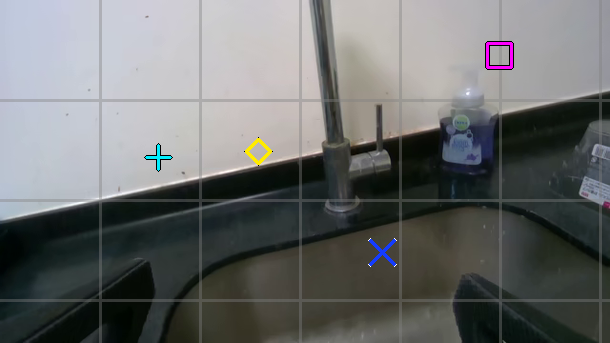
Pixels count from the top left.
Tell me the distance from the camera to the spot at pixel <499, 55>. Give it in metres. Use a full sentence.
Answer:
By my estimate, the spot at pixel <499, 55> is 0.540 m from the camera.
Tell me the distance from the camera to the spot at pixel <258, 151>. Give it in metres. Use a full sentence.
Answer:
The distance between the lens and the spot at pixel <258, 151> is 0.508 m.
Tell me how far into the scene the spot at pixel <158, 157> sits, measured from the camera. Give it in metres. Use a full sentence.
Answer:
The spot at pixel <158, 157> has a depth from the camera of 0.481 m.
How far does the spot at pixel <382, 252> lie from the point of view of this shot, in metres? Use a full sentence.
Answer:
The spot at pixel <382, 252> is at a depth of 0.428 m.
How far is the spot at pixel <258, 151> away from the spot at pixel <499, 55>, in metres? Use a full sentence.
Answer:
A straight line from the spot at pixel <258, 151> to the spot at pixel <499, 55> would be 0.450 m long.
